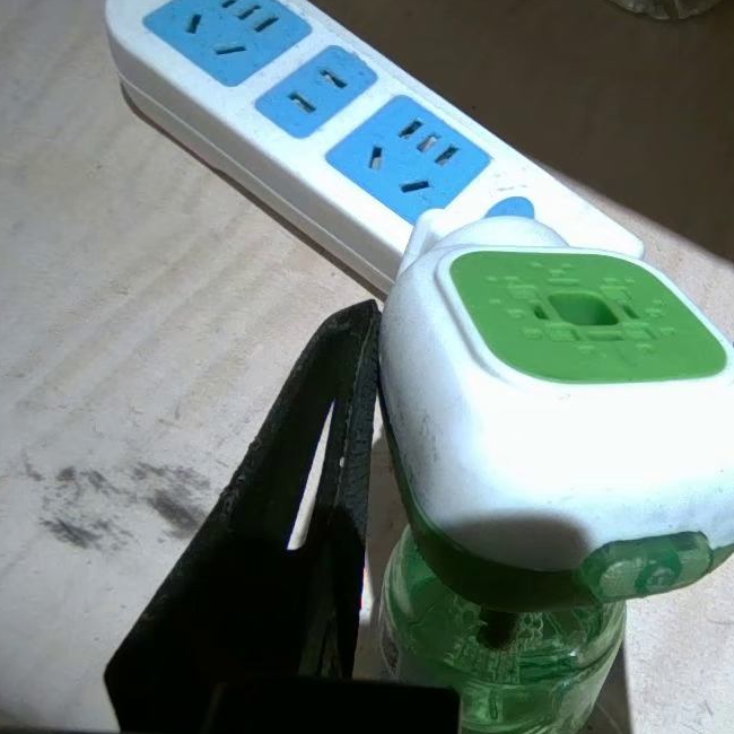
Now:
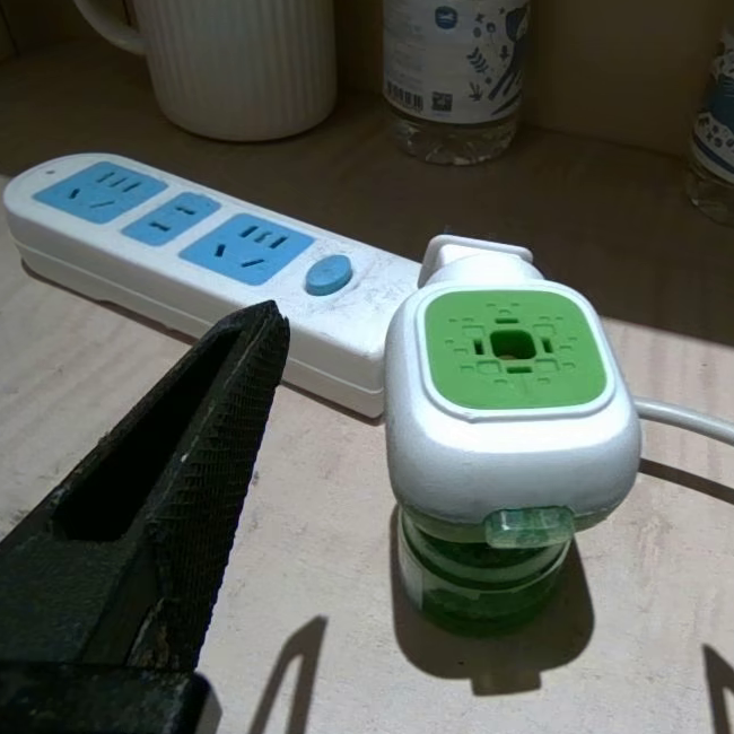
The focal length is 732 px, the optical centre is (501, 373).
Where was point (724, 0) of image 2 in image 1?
out of view
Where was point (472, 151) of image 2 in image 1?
[677, 5]
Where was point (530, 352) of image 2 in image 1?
moved
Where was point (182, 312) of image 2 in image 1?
[324, 229]
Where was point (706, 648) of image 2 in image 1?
out of view
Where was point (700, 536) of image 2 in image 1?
out of view
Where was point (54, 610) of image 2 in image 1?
on the gripper
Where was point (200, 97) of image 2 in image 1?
out of view
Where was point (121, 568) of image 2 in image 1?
on the gripper
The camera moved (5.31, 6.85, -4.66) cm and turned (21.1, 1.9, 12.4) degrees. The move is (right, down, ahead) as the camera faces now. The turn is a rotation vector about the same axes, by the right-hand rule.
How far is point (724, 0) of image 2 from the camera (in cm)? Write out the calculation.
Match in image 1: out of view, so can't triangulate
Estimated depth ≈ 34.6 cm
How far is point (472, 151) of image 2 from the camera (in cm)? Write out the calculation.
Match in image 1: (677, 5)
Lens distortion: small
With the camera's turn undone = (677, 5) rotated by (-21.1, -1.9, -12.4) degrees = (588, 278)
Disparity in y = 278 − 151 = 127 px
Pixels from centre = 278 − 373 = -95 px
Depth = (focal length × move down − pixels from centre × move ahead) ÷ disparity = (732 × 6.85 − (-95) × (-4.66)) ÷ 127 = (5014.2 − 442.7) ÷ 127 = 4571.5 ÷ 127 = 36.0 cm
